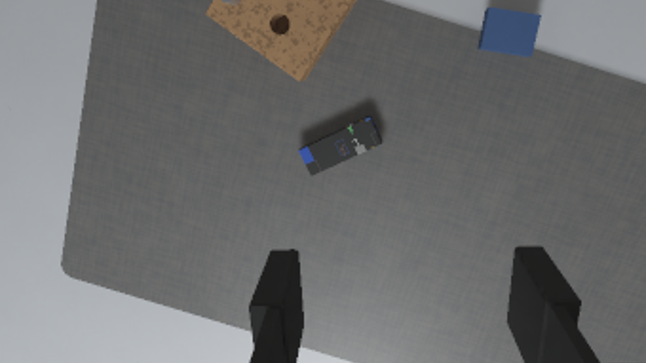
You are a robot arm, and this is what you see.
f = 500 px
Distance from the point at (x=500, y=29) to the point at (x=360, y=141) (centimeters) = 15 cm
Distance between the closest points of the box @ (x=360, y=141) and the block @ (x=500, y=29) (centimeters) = 11 cm
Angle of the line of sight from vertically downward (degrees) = 15 deg
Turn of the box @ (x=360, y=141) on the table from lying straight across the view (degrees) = 27 deg
